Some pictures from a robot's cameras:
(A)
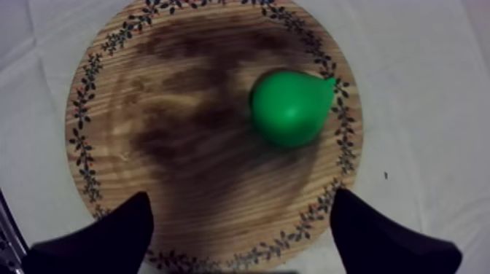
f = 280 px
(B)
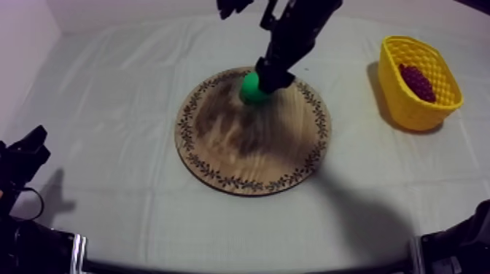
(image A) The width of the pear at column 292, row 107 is 7 cm.
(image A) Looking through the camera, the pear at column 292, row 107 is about 22 cm away.
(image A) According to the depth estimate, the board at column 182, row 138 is 27 cm from the camera.
